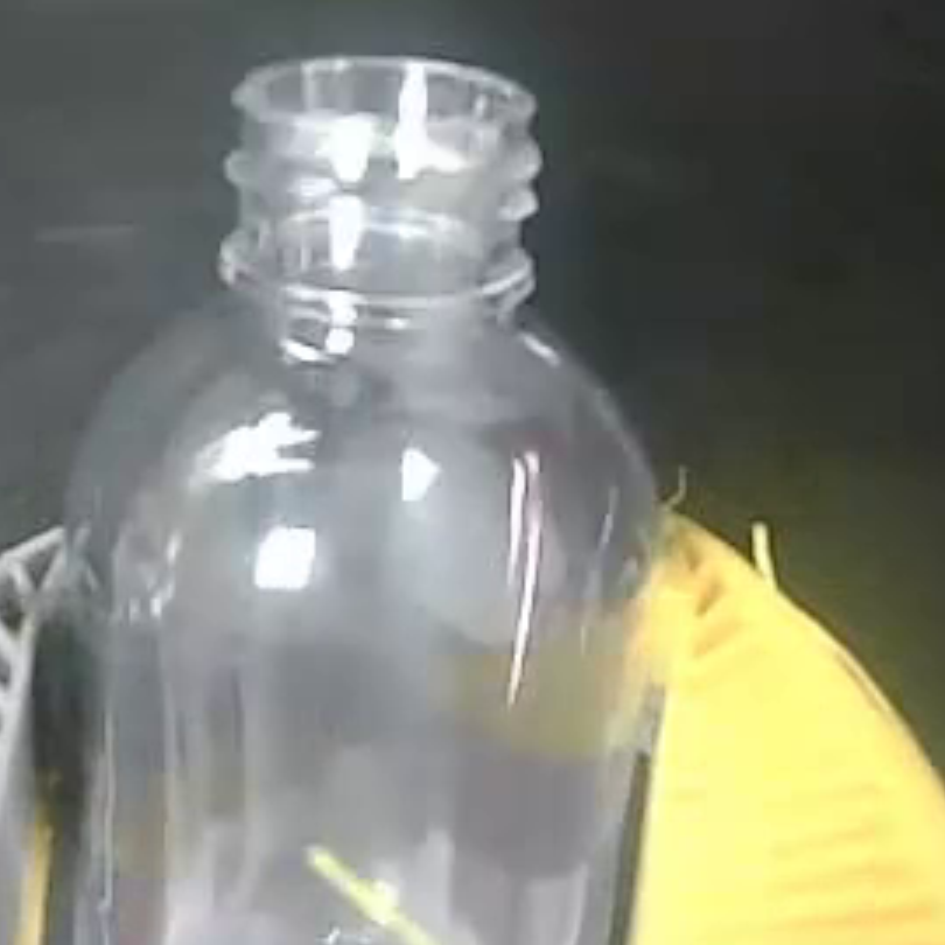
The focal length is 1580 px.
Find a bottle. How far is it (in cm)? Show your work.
Position in the image: (365, 512)
Edge pixels: (75, 637), (628, 637)
Apparent span = 628 − 75 = 553 px
Real span ≈ 3.9 cm
Depth = focal length × real span ÷ apparent span = 1580 × 3.9 ÷ 553 = 11.1 cm
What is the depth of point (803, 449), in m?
0.14
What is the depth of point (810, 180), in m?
0.13
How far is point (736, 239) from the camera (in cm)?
13.2
